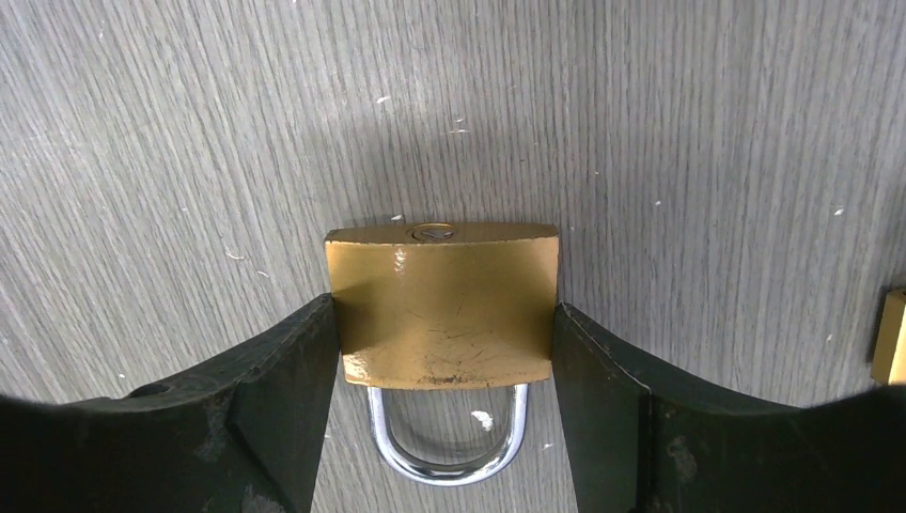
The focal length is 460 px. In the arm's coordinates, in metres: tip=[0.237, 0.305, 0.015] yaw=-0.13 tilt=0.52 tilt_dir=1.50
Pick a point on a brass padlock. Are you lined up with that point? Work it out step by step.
Brass padlock: at (444, 288)
Going straight down, the gripper lands at: (446, 310)
Gap right in the image: about 0.001 m
Gap up in the image: about 0.016 m
Image right, in the arm's axes = (cos(yaw), sin(yaw)) = (cos(-0.13), sin(-0.13)) = (0.992, -0.130)
Image up, in the arm's axes = (-sin(yaw), cos(yaw)) = (0.130, 0.992)
Move = gap right * image right + gap up * image up = 0.001 * (0.992, -0.130) + 0.016 * (0.130, 0.992) = (0.003, 0.016) m
Target = tip + move = (0.237, 0.305) + (0.003, 0.016) = (0.240, 0.321) m
Distance to move = sqrt(0.003^2 + 0.016^2) = 0.016 m
Lined up (within 0.02 m)? 0.016 < 0.02, so yes
